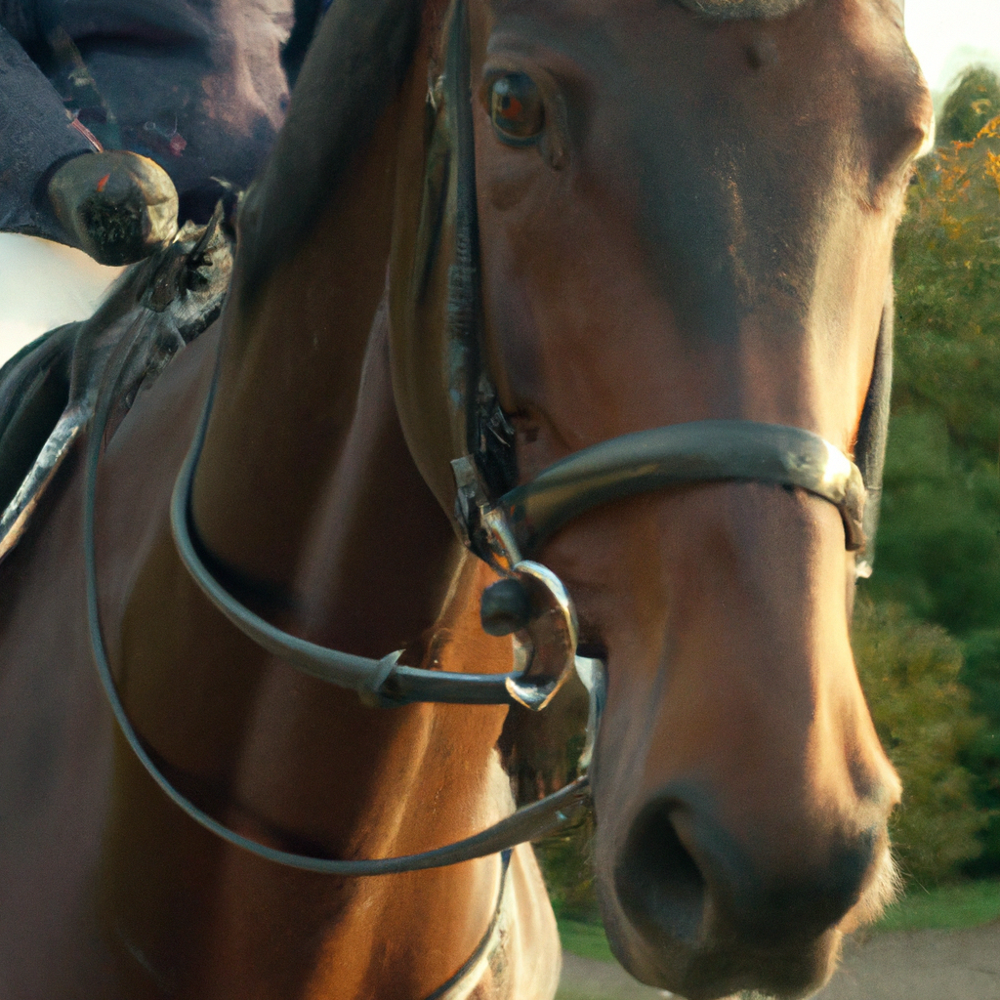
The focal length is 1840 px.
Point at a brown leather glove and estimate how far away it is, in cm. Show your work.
Pixel: (115, 205)
Opposite edges: (49, 181), (176, 229)
Size in pixels = √((176 − 49)² + (229 − 181)²) = 136 px
Real size ≈ 10.2 cm
Distance from the camera = focal length × real size / size in pixels = 1840 × 10.2 / 136 = 138.0 cm
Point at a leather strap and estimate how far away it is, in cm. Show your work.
Pixel: (686, 465)
Opposite edges: (500, 498), (848, 459)
Size in pixels = √((848 − 500)² + (498 − 459)²) = 350 px
Real size ≈ 17.3 cm
Distance from the camera = focal length × real size / size in pixels = 1840 × 17.3 / 350 = 90.9 cm
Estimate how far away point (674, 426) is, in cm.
90.9
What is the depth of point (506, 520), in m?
0.99
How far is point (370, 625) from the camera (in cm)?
116.1
